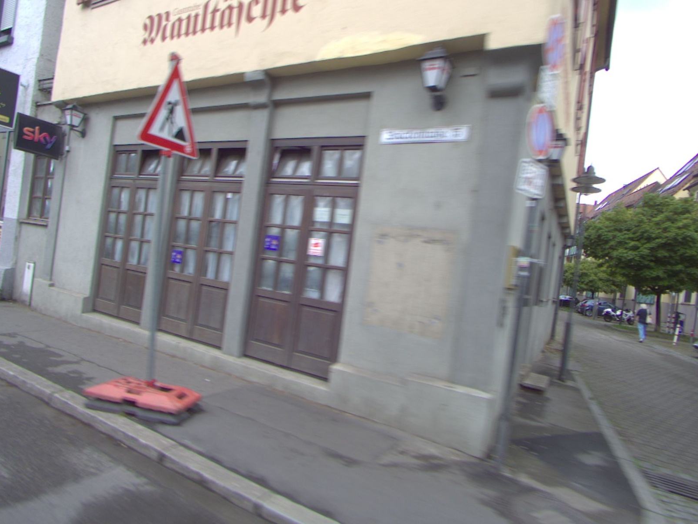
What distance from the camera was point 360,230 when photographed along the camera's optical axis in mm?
4528

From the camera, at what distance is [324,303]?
4709 millimetres

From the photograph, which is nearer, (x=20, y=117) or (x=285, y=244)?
(x=285, y=244)

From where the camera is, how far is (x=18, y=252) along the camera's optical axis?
813 centimetres

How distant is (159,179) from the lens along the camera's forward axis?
616 cm

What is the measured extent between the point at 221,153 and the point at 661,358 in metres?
14.7

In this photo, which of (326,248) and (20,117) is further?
(20,117)

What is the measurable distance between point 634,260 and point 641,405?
1888 centimetres

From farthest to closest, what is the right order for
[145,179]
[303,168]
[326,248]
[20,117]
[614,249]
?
[614,249] > [20,117] > [145,179] > [303,168] > [326,248]

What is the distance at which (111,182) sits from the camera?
22.6 feet

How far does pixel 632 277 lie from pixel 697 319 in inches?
321

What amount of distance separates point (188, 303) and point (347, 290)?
8.17ft

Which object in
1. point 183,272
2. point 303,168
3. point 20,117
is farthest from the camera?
point 20,117

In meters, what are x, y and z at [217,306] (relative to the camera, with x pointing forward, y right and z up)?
(5.53, -1.70, -0.55)

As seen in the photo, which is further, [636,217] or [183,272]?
[636,217]

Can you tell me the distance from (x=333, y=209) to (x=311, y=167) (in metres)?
0.58

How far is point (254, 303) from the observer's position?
17.1ft

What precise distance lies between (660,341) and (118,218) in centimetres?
2294

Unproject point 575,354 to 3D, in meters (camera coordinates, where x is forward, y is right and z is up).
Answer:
(11.02, 5.82, -2.30)

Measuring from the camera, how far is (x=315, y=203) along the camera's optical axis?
4.90 meters

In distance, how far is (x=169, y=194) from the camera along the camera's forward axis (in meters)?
6.07

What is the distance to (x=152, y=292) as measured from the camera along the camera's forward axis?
609 centimetres

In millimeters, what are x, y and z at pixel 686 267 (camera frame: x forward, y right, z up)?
(22299, 17486, -281)
